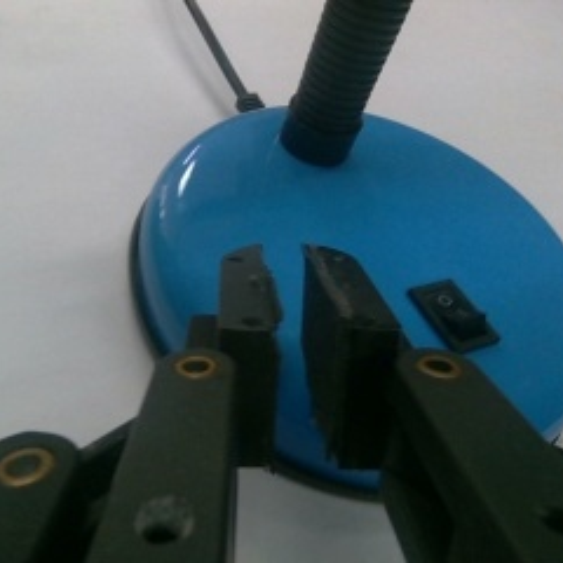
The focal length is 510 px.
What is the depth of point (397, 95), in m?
0.258
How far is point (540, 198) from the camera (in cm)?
22.1
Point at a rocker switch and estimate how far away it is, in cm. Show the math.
Pixel: (453, 313)
Endpoints: (430, 284), (479, 347)
Apparent size = sqrt((479 - 430)^2 + (347 - 284)^2) = 80 px
Real size: about 1.9 cm
Depth = focal length * real size / apparent size = 510 * 1.9 / 80 = 12.1 cm
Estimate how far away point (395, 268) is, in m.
0.136
